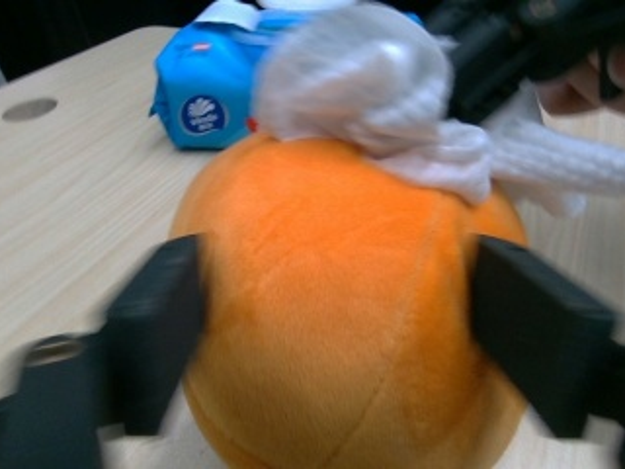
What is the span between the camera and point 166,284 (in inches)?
2.76

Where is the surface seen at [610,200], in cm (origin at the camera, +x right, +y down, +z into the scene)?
(18.2, -2.1, 26.3)

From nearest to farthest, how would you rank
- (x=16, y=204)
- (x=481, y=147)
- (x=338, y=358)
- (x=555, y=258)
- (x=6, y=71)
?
(x=338, y=358) → (x=481, y=147) → (x=555, y=258) → (x=16, y=204) → (x=6, y=71)

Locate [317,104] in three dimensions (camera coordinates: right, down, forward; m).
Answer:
(0.001, -0.033, 0.108)

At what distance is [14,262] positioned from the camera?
0.790 ft

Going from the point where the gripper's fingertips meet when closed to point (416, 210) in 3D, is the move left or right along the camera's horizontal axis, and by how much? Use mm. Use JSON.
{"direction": "right", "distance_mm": 19}

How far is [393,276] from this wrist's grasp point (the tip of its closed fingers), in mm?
33

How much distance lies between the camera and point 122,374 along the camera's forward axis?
6.3cm

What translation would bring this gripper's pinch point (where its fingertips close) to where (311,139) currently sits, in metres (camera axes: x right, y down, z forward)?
(-0.006, -0.034, 0.003)

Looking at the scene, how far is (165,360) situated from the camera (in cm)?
6.7

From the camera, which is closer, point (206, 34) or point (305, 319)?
point (305, 319)

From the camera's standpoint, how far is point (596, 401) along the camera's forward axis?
6.7 centimetres

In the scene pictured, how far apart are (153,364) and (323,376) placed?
0.097ft

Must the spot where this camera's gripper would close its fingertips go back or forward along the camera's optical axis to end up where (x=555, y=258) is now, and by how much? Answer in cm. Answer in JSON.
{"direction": "forward", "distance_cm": 11.4}

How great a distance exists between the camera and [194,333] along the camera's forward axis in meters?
0.079

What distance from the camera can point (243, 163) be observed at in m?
0.100

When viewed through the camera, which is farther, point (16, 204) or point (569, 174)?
point (16, 204)

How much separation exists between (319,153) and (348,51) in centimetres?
2.6

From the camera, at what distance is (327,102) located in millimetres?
106

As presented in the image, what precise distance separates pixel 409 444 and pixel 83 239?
23.8cm

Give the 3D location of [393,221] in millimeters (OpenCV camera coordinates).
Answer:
(19, -3, 101)

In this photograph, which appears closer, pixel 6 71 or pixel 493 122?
pixel 493 122

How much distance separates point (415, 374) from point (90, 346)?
0.055 metres

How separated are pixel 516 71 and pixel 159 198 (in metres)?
0.232

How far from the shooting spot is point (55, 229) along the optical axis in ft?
0.857

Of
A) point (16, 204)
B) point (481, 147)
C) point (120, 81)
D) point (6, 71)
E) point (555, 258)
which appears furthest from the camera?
point (6, 71)

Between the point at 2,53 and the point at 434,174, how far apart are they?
213.5 centimetres
